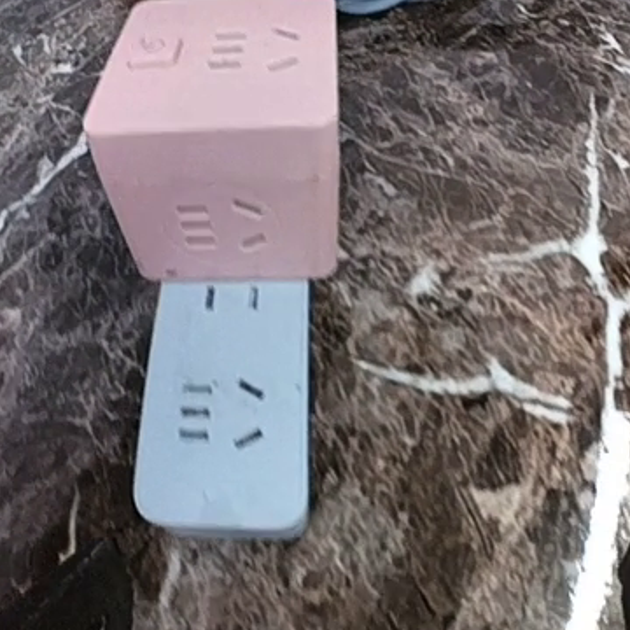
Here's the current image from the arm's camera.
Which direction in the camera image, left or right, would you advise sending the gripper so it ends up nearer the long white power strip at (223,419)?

left

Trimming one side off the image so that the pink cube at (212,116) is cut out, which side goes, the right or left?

left

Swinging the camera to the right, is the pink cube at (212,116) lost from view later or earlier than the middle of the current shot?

earlier

